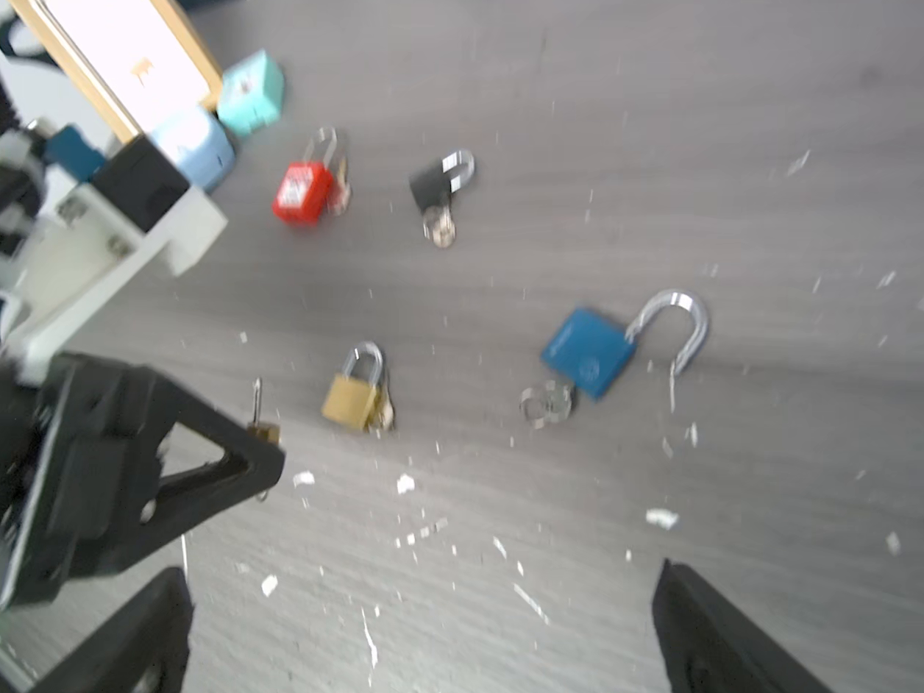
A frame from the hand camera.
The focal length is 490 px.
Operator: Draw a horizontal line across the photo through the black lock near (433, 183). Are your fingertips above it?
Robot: no
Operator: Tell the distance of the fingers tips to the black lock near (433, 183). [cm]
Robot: 30.4 centimeters
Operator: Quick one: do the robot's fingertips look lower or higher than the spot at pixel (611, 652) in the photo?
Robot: higher
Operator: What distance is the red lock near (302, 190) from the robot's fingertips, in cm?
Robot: 36.9 centimeters
